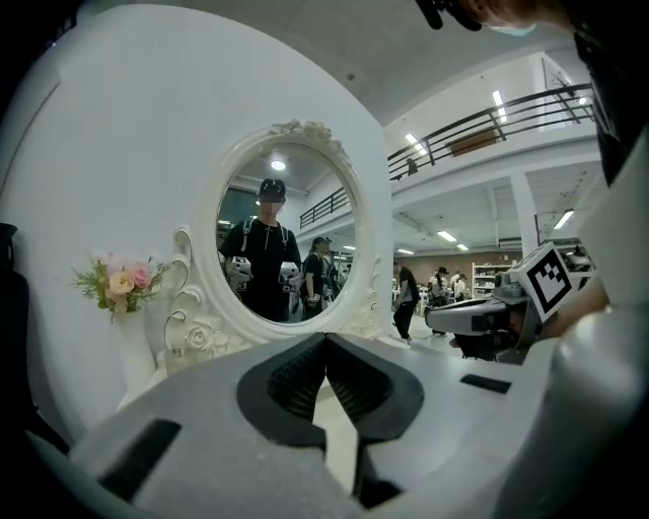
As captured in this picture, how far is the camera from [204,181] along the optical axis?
0.282 meters

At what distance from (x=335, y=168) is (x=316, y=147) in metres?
0.102

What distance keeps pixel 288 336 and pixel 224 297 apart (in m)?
0.183

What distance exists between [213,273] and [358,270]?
444 mm

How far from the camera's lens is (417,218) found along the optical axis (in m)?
3.595

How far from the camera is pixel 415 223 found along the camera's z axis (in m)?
3.882

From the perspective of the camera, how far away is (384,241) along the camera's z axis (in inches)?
25.19

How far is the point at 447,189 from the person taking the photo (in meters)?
1.962

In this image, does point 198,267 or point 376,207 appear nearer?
point 198,267

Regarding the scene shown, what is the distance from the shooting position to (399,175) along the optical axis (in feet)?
9.952

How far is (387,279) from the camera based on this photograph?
0.636 metres

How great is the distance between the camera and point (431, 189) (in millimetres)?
2218

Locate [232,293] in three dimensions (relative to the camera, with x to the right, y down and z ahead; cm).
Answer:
(-21.4, 8.1, 31.9)

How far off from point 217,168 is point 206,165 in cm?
3.1

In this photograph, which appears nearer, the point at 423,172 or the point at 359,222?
the point at 359,222

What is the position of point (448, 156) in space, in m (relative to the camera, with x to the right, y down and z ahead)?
(2.346, -1.941, 2.114)

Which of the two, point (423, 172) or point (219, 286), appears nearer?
point (219, 286)
